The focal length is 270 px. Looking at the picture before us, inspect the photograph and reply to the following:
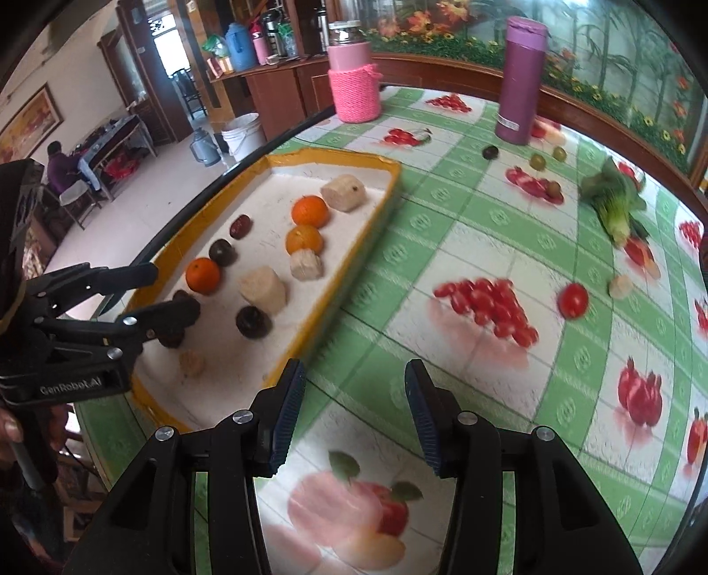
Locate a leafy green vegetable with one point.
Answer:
[613,199]

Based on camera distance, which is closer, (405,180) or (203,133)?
(405,180)

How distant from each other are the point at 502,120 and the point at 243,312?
17.50 inches

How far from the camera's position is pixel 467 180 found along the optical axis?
0.282 meters

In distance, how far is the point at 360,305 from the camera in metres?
0.214

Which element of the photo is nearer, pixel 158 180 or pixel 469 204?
pixel 469 204

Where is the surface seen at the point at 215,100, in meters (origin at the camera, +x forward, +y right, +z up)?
(1.526, -1.069, 1.527)

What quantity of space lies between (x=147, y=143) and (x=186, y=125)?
1.997ft

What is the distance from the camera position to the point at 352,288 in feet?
0.734

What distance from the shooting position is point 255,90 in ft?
3.949

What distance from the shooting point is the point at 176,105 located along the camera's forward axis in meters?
2.340

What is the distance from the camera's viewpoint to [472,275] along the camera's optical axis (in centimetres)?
21.5

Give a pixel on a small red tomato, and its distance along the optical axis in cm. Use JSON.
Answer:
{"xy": [573, 300], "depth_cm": 16.7}

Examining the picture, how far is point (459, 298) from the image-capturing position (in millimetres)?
207

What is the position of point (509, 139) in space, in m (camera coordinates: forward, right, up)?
(0.326, 0.250, 0.247)

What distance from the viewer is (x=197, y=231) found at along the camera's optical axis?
0.855 feet

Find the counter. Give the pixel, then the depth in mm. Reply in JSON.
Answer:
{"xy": [443, 212], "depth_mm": 257}

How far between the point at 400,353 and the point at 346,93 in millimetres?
393

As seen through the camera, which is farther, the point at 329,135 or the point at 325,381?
the point at 329,135

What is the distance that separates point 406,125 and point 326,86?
111.4 centimetres
